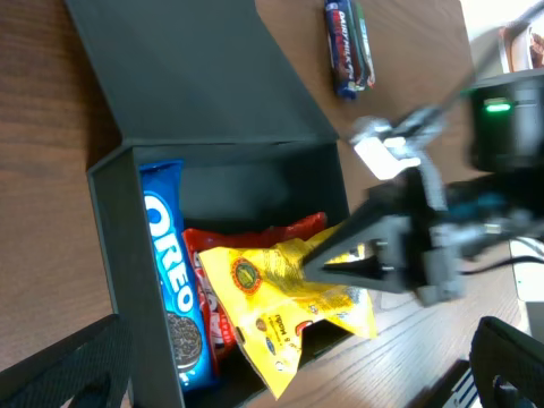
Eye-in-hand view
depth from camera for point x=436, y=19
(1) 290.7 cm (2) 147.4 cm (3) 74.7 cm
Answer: 3
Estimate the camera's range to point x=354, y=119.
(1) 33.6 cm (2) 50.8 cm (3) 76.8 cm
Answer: 2
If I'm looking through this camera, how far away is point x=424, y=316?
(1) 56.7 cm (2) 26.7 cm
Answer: 1
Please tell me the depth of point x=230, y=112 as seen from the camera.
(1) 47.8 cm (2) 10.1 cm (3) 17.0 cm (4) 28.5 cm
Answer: 4
